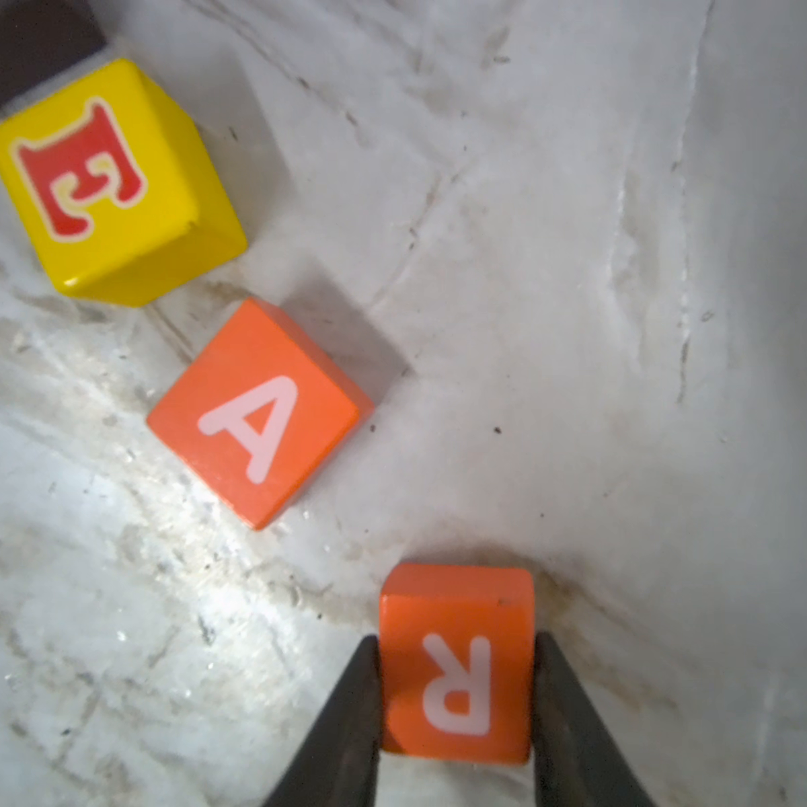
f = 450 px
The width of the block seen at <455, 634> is 2.8 centimetres.
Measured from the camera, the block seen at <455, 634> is 8.4 centimetres away.
